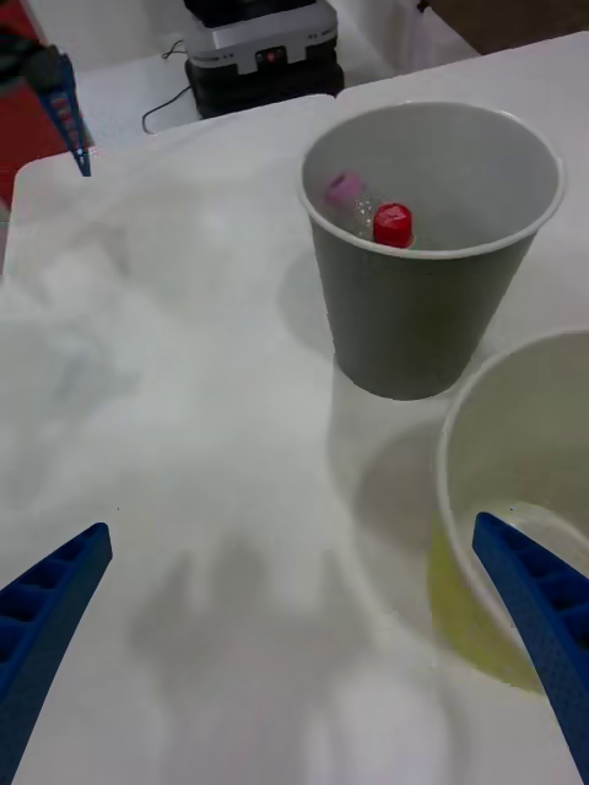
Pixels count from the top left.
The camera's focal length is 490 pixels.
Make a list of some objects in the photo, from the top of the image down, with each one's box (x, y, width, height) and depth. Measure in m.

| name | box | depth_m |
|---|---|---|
| gray black machine | [184, 0, 160, 118] | 2.049 |
| gray bucket | [299, 103, 265, 297] | 0.454 |
| plastic bottle | [325, 172, 57, 68] | 0.451 |

